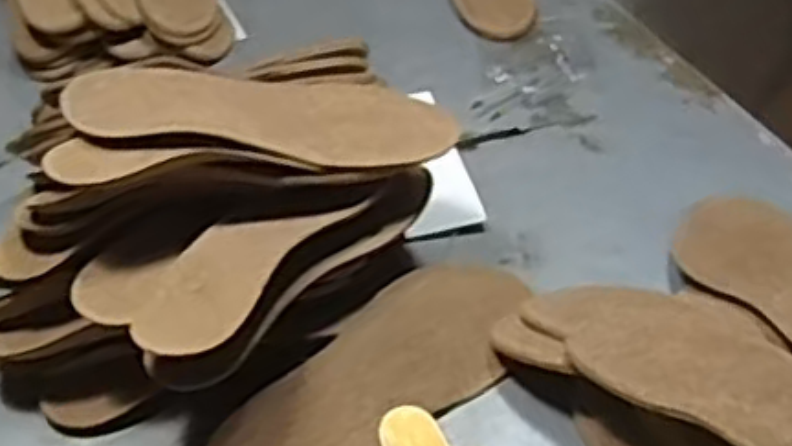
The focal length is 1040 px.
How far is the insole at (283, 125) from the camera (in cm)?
71.0
